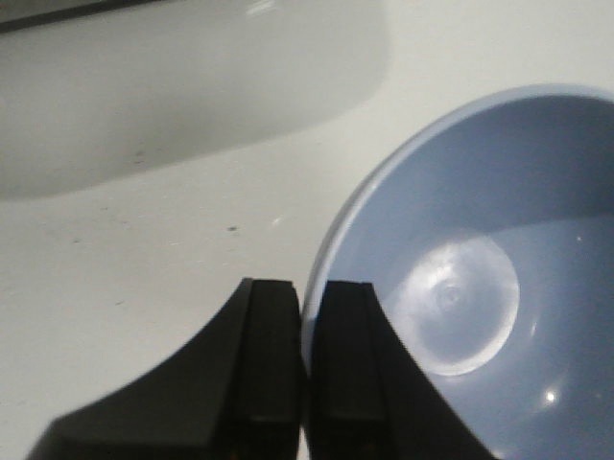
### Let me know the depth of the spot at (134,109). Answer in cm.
around 27.2 cm

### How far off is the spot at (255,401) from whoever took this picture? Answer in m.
around 0.077 m

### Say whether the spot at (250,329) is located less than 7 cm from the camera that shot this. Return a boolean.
false

